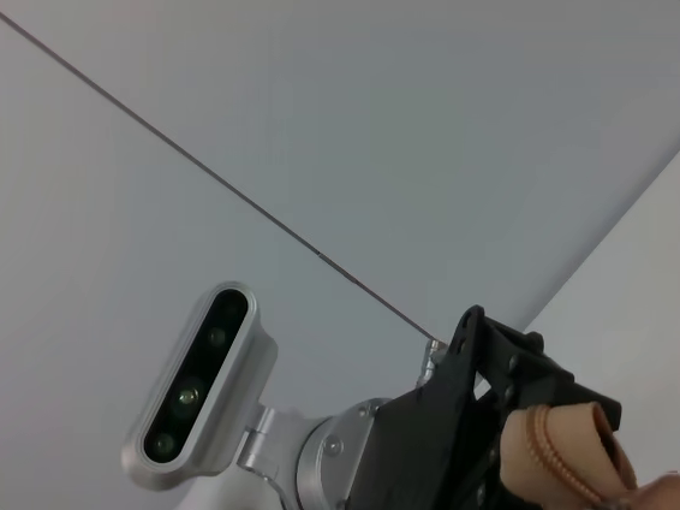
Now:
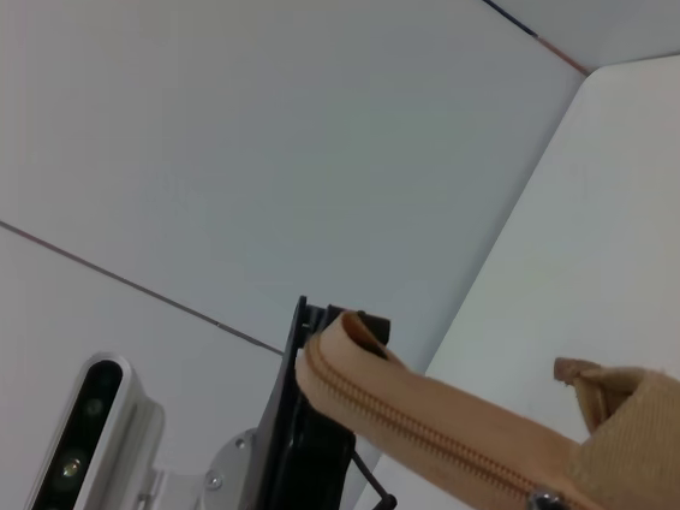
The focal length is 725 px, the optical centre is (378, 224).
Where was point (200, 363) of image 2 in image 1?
[288, 292]
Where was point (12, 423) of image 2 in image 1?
[104, 312]
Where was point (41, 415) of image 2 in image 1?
[132, 309]
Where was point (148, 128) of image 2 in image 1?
[282, 48]
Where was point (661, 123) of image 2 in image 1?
out of view
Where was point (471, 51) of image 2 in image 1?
[630, 23]
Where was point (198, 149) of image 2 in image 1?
[327, 79]
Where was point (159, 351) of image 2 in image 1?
[252, 272]
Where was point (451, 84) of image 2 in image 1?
[599, 55]
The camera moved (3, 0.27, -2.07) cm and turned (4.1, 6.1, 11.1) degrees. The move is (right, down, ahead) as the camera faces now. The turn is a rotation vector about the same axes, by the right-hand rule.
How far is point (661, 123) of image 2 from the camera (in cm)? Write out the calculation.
Match in image 1: out of view, so can't triangulate
Depth by eye ~ 59.7 cm
